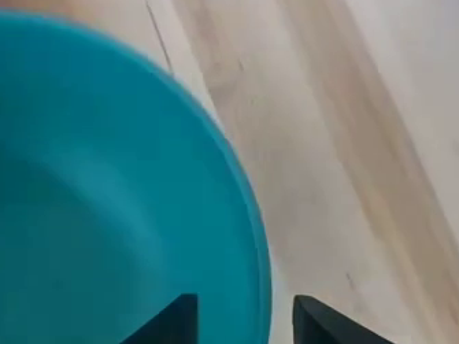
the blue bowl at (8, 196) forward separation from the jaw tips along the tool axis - 6.8cm
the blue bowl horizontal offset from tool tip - Left 8.6cm
